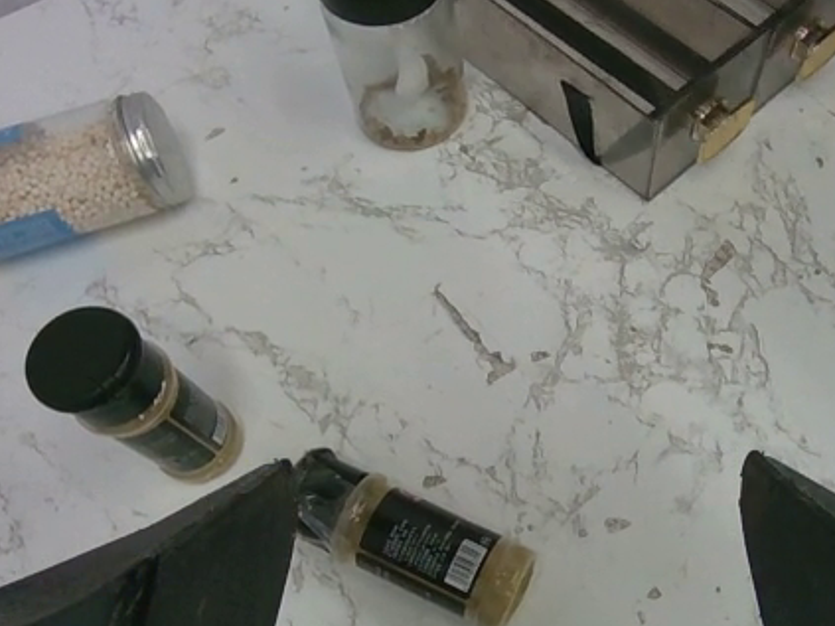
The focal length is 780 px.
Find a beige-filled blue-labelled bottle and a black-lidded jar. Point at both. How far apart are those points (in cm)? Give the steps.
Beige-filled blue-labelled bottle: pixel (20, 202), depth ≈ 38.0 cm
Black-lidded jar: pixel (385, 14), depth ≈ 34.8 cm
Offset across the image ≈ 20.3 cm
Depth offset = 38.0 - 34.8 = 3.2 cm
Distance = √(offset across the image² + depth offset²) = √(20.3² + 3.2²) = 20.6 cm
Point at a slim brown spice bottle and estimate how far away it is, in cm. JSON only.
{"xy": [417, 542], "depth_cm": 30.8}
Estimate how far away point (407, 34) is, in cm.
36.2
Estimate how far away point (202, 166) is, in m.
0.437
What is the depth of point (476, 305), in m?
0.393
